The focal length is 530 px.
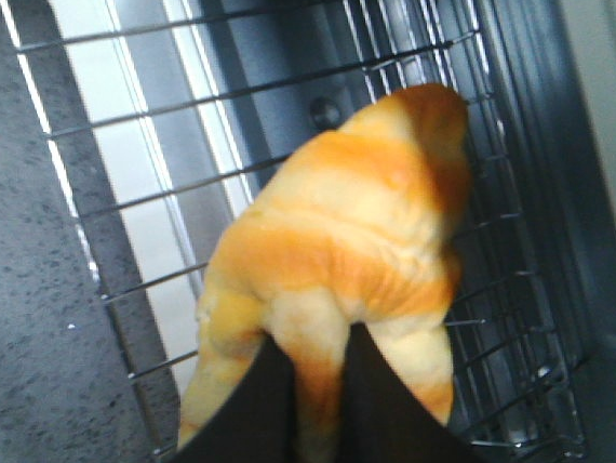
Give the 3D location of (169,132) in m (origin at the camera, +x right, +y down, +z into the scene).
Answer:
(-0.049, -0.035, 0.190)

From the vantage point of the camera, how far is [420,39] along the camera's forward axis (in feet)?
0.851

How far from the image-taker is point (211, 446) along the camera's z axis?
0.233ft

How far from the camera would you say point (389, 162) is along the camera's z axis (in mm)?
110

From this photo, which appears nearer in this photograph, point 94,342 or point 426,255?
point 426,255

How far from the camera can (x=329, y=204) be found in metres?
0.106

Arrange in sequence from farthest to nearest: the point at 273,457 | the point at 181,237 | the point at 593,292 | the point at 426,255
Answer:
the point at 593,292 → the point at 181,237 → the point at 426,255 → the point at 273,457

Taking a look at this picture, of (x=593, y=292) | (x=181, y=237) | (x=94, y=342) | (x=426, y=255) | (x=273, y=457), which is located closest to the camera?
(x=273, y=457)

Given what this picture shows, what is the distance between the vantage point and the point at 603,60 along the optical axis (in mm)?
99

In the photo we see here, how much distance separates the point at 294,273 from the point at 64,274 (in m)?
0.140

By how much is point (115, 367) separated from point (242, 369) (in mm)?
121

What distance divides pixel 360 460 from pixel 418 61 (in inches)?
8.71

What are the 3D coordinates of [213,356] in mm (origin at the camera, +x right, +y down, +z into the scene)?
(-21, 27, 117)

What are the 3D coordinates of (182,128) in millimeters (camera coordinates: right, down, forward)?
(-45, -37, 191)

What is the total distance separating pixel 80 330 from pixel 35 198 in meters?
0.053

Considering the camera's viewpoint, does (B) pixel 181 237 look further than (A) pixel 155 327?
No

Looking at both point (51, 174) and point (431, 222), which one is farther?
point (51, 174)

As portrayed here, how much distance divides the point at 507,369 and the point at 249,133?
0.611 ft

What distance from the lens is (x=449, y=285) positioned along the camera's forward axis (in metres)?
0.118

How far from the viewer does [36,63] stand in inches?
8.13

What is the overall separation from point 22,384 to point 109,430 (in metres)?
0.037

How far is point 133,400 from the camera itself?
0.714ft

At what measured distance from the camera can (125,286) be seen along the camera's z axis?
0.218 m
